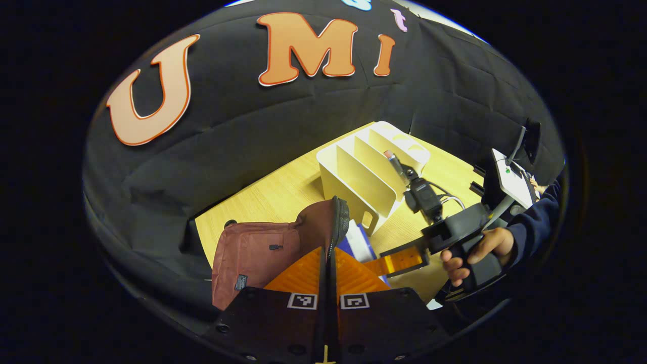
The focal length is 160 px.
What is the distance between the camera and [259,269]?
0.296 meters

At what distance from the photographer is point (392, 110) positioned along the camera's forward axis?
912 mm

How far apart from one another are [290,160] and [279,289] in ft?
2.088

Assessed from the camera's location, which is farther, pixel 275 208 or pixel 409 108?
pixel 409 108

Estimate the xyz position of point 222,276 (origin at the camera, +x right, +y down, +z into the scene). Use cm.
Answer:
(-23.3, 24.4, 26.1)

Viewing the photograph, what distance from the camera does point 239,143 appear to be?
1.437 feet

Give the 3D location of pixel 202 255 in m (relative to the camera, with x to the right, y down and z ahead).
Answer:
(-0.447, 0.301, 0.425)

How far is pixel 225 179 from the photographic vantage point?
49.7 cm

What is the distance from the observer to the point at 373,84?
60.4 cm

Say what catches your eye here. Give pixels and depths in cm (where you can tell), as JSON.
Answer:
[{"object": "sleeve", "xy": [536, 223]}, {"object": "white bookshelf", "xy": [374, 167]}, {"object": "wooden table", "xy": [283, 191], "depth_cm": 58.4}, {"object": "maroon schoolbag", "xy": [252, 251], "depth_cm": 32.5}]

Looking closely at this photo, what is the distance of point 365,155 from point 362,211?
221mm

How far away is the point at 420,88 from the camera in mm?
858

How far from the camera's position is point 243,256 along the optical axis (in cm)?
31.2

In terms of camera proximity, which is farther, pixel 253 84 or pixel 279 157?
pixel 279 157

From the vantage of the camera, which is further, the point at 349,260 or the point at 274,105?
the point at 274,105

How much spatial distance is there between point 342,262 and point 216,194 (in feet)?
1.893

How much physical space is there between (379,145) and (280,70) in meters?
0.432

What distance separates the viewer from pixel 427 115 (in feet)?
3.443
